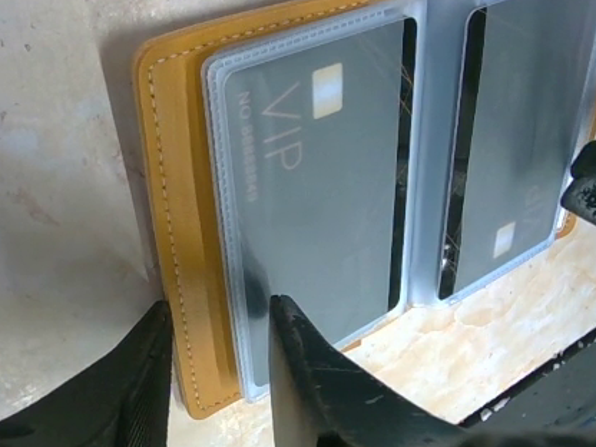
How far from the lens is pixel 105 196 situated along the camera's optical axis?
12.6cm

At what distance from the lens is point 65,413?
76 mm

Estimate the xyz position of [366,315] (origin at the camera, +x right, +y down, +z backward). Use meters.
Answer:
(0.019, 0.027, -0.181)

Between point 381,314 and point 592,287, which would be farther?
point 592,287

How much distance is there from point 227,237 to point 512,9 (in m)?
0.089

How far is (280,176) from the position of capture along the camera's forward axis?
0.138 meters

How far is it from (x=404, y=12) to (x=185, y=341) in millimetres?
93

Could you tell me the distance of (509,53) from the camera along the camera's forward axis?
0.163 m

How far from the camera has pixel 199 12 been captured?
4.82 inches

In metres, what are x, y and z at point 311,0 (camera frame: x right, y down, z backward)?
(0.002, -0.047, -0.132)

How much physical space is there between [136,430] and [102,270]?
0.062 m

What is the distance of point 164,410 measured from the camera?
0.115m

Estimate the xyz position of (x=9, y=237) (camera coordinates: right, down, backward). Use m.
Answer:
(-0.057, 0.003, -0.117)

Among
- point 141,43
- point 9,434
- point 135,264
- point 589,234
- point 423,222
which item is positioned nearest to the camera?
point 9,434

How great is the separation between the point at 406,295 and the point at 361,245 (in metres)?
0.034

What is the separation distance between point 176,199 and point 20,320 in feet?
0.139

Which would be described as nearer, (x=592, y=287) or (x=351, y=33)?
(x=351, y=33)

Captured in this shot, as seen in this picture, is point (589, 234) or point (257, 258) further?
point (589, 234)

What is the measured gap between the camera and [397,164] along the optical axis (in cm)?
16.2

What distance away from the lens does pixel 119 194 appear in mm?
128

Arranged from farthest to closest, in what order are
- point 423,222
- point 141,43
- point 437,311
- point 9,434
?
point 437,311
point 423,222
point 141,43
point 9,434

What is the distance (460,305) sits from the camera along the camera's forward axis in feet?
0.757
